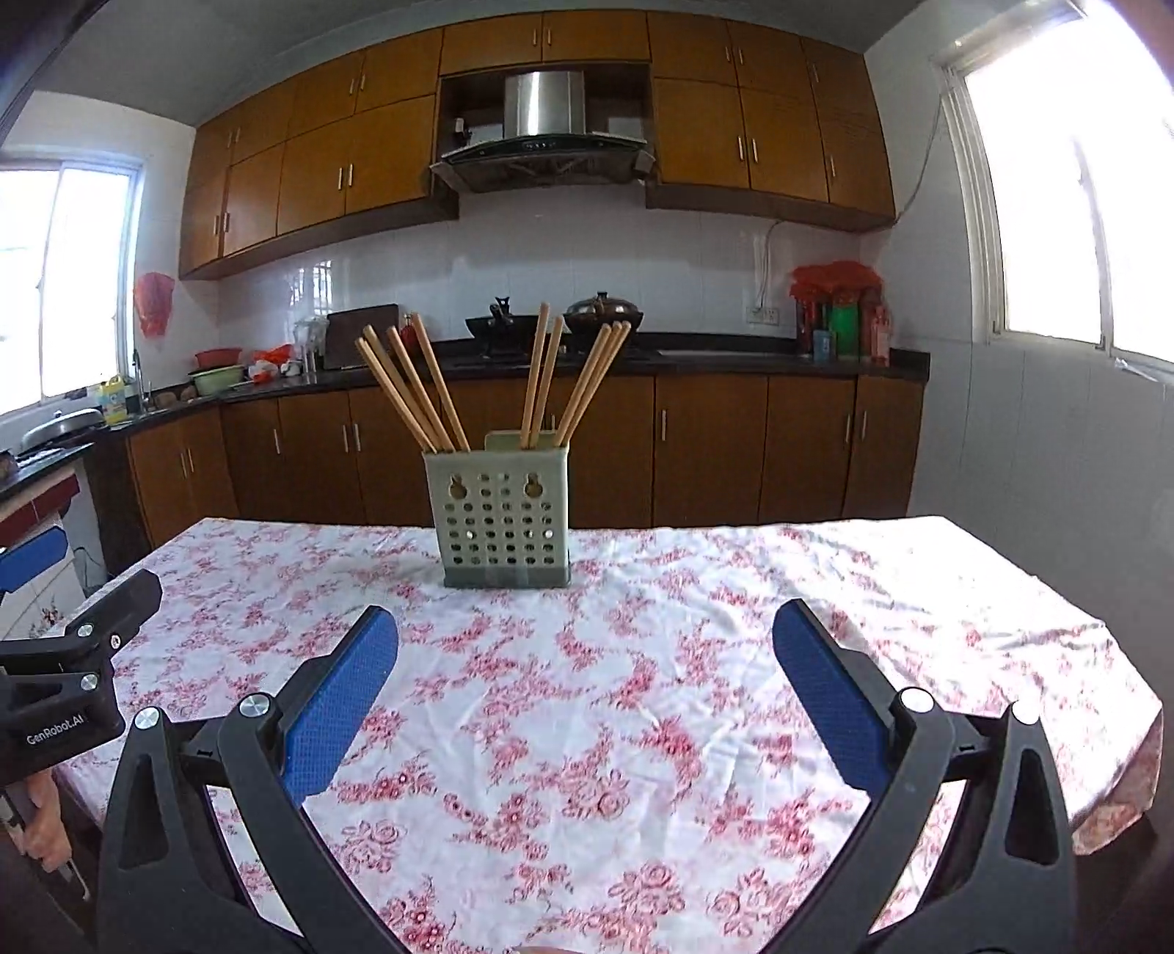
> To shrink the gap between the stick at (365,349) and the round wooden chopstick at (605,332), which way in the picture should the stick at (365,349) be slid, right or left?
right
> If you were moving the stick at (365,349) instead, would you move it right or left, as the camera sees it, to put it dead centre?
right
